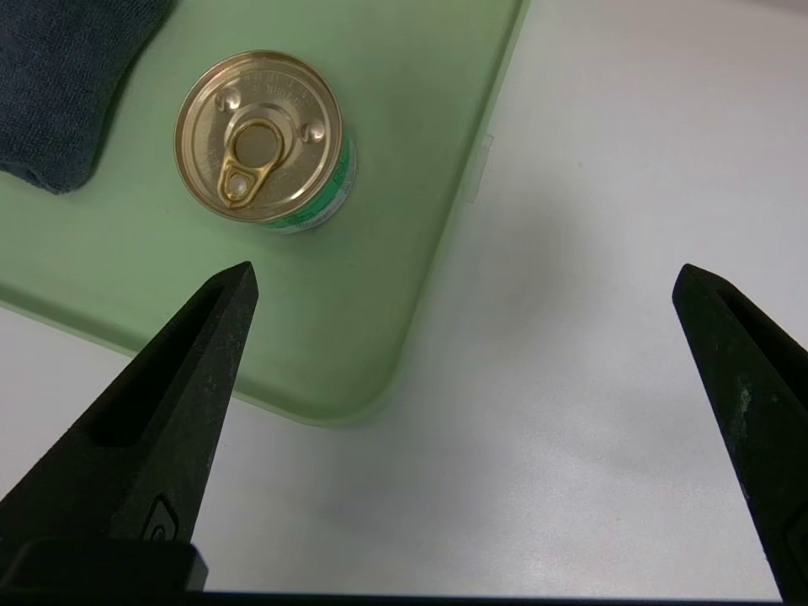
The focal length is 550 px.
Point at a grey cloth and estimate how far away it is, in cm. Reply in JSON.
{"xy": [39, 53], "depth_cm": 20.7}
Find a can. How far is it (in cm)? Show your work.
Location: (263, 141)
Endpoints: (245, 222), (291, 56)
Apparent span = √((291 − 245)² + (222 − 56)²) = 172 px
Real span ≈ 6.4 cm
Distance = focal length × real span / apparent span = 550 × 6.4 / 172 = 20.5 cm
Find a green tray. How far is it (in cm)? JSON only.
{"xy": [92, 257], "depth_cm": 24.8}
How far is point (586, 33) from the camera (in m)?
0.232
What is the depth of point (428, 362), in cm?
23.0
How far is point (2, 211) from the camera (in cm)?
25.4
